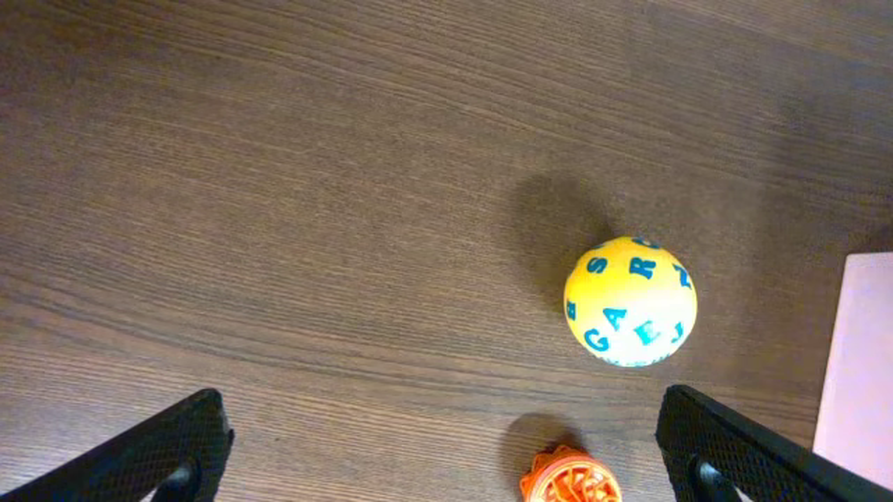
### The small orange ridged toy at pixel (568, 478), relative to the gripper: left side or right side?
Right.

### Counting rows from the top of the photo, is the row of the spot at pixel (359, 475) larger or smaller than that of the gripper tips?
Larger.

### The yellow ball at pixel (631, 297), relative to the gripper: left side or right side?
Right.

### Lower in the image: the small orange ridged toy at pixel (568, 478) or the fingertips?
The small orange ridged toy at pixel (568, 478).

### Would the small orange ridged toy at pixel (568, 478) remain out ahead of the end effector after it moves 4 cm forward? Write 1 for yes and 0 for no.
1

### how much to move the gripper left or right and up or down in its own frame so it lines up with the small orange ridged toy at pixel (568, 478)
2.6 in right and 5.6 in down.

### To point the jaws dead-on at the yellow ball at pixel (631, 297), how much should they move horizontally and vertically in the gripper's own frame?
3.4 in right and 1.6 in down.

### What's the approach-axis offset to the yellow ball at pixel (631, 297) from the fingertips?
About 4.3 in.

